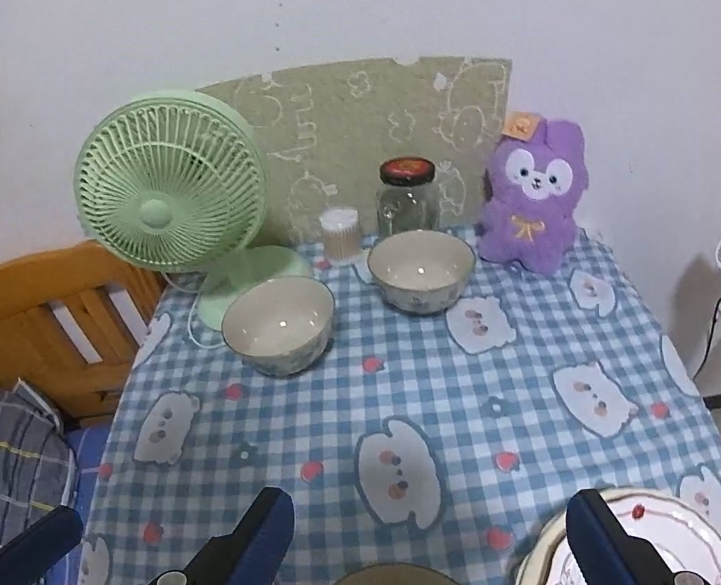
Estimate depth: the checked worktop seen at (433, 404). It's roughly 0.425 m from the lens.
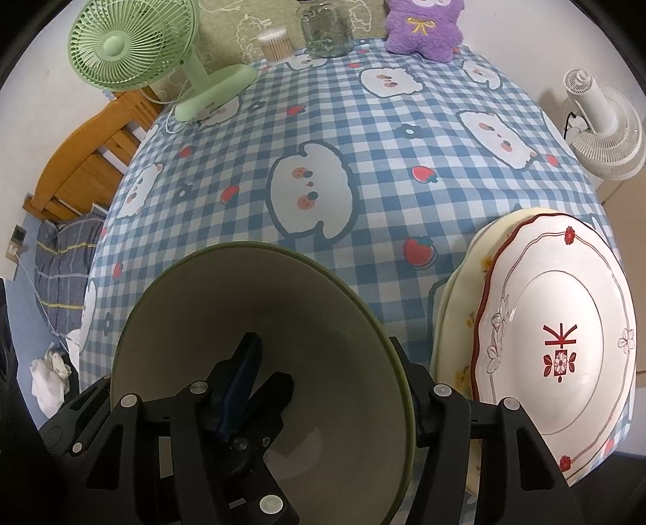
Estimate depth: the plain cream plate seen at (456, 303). It's roughly 0.117 m from the lens.
